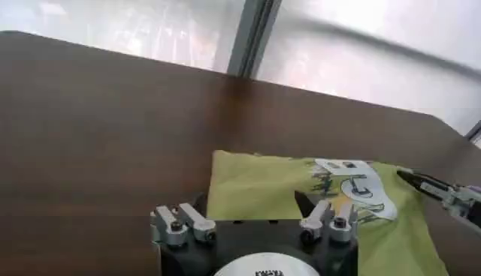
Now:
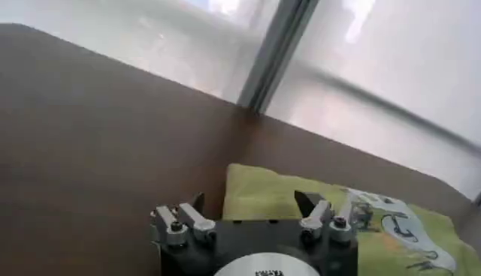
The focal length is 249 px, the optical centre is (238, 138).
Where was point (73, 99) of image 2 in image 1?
[79, 107]
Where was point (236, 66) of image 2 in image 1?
[224, 28]
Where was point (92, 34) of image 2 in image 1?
[77, 19]
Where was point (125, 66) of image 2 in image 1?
[115, 54]
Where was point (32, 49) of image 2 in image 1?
[30, 58]
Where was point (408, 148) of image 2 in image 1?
[407, 85]
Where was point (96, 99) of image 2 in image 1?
[98, 102]
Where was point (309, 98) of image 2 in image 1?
[302, 49]
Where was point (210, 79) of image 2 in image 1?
[200, 45]
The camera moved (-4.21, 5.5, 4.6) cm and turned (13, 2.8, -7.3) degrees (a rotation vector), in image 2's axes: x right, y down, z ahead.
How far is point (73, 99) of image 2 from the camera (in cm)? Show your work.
Same point in image 1: (79, 107)
Lens distortion: small
With the camera's turn undone = (79, 107) rotated by (-13, -2.8, 7.3) degrees = (65, 142)
Shift in y = 142 - 99 = 43 px
Pixels from centre = 142 - 138 = 4 px
Depth = (focal length × move down - pixels from centre × move ahead) / shift = (249 × 5.5 - 4 × 4.6) / 43 = (1369.5 - 18.4) / 43 = 1351.1 / 43 = 31.4 cm
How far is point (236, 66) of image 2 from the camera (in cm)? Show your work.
Same point in image 1: (224, 28)
Lens distortion: small
With the camera's turn undone = (224, 28) rotated by (-13, -2.8, 7.3) degrees = (223, 88)
Shift in y = 88 - 66 = 22 px
Pixels from centre = 88 - 138 = -50 px
Depth = (focal length × move down - pixels from centre × move ahead) / shift = (249 × 5.5 - (-50) × 4.6) / 22 = (1369.5 - (-230)) / 22 = 1599.5 / 22 = 72.7 cm
